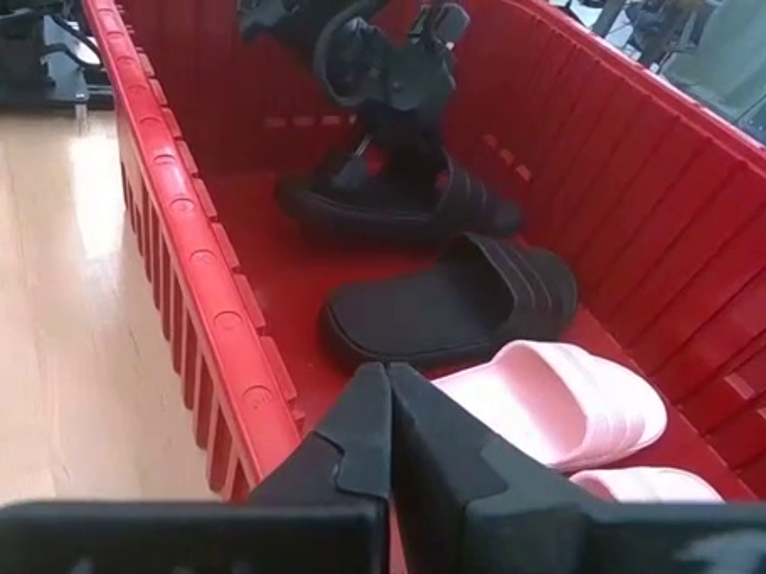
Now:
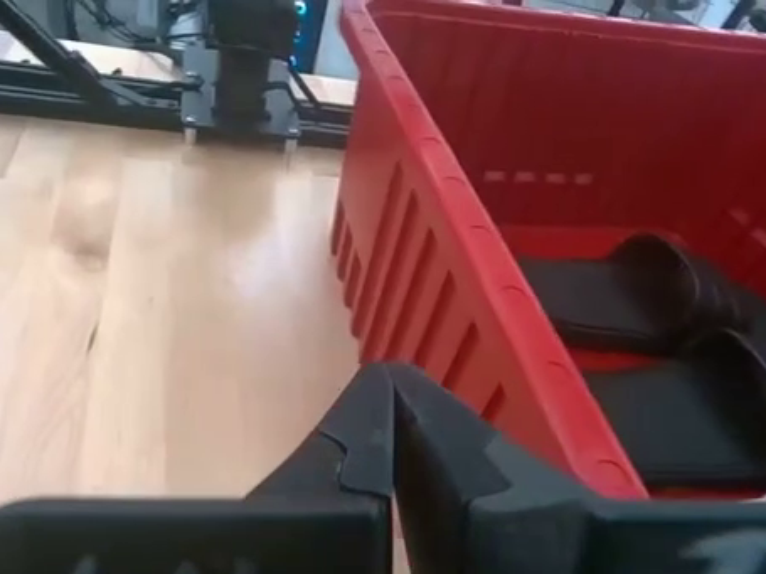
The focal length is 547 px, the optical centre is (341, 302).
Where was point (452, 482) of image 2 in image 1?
on the gripper
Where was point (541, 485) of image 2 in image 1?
on the gripper
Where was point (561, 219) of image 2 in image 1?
hidden
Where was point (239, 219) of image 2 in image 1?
[27, 188]
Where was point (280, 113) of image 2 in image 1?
[64, 78]
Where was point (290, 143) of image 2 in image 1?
[80, 109]
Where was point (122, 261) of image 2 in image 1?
out of view
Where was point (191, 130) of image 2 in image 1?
out of view
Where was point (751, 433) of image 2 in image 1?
[485, 313]
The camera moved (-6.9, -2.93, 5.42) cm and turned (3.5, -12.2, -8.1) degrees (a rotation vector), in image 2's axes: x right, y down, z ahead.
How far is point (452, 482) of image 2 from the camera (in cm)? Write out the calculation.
Same point in image 1: it moves with the camera, so can't triangulate
Depth ≈ 6.5 cm
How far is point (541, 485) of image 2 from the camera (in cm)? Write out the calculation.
Same point in image 1: it moves with the camera, so can't triangulate
Depth ≈ 6.1 cm
